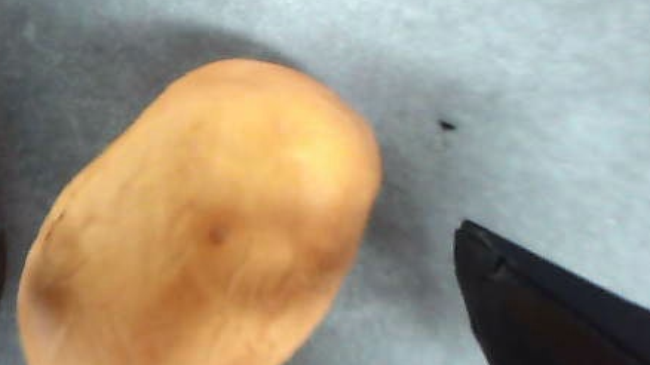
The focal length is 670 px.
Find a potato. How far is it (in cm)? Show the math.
Pixel: (199, 251)
Opposite edges: (98, 156), (292, 357)
Size in pixels = sqrt((292 - 98)^2 + (357 - 156)^2) = 279 px
Physical size: about 5.6 cm
Distance = focal length * physical size / size in pixels = 670 * 5.6 / 279 = 13.4 cm
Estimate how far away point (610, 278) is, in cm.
15.7
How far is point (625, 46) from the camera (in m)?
0.16
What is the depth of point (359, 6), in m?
0.17
